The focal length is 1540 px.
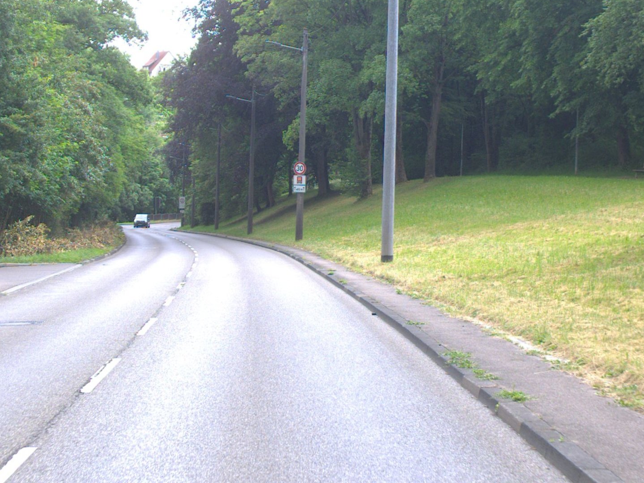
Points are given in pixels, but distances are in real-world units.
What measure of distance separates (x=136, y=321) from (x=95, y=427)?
10393mm

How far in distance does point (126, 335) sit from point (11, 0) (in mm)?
29334

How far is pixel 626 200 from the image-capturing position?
47109 mm

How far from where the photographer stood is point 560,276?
25825mm

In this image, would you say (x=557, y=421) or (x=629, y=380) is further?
(x=629, y=380)

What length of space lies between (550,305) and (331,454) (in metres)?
10.9

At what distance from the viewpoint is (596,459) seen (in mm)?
9296

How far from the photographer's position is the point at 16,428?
1091 cm

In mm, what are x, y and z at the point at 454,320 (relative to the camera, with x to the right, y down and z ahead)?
(1768, 1054, 20532)

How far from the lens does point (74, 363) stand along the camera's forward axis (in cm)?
1569

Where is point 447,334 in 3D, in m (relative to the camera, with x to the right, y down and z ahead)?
(1.48, 1.08, 18.08)

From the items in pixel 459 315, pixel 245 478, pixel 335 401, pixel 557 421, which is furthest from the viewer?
pixel 459 315

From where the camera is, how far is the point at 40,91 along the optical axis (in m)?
48.1

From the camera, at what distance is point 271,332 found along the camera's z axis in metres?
19.8

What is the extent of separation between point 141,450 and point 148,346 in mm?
7651

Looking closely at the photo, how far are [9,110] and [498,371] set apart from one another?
35.2m

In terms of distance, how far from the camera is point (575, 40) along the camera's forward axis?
72.2m

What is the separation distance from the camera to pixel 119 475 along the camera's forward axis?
9.13 meters

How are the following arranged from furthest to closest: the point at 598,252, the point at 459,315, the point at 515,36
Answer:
1. the point at 515,36
2. the point at 598,252
3. the point at 459,315

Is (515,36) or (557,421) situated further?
(515,36)

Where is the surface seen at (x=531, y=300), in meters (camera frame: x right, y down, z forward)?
(2.94, 0.83, 21.60)

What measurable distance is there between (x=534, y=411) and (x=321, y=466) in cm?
247

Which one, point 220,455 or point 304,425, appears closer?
point 220,455
